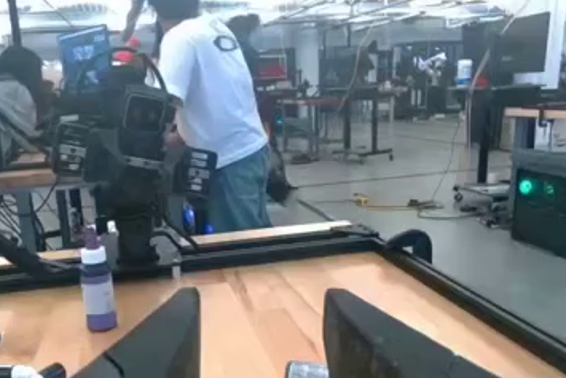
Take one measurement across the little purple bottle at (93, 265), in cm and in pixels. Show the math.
Actual size ≈ 12.1 cm
Endpoints: (89, 226), (102, 331)
Apparent size = √((102 - 89)² + (331 - 226)²) = 106 px
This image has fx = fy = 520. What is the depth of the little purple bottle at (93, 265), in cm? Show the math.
Distance = focal length × actual size / apparent size = 520 × 12.1 / 106 = 59.4 cm
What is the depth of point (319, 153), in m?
5.391
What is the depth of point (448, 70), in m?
5.069
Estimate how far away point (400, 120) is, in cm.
536.0
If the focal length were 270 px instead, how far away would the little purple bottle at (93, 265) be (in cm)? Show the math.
Distance = focal length × actual size / apparent size = 270 × 12.1 / 106 = 30.8 cm
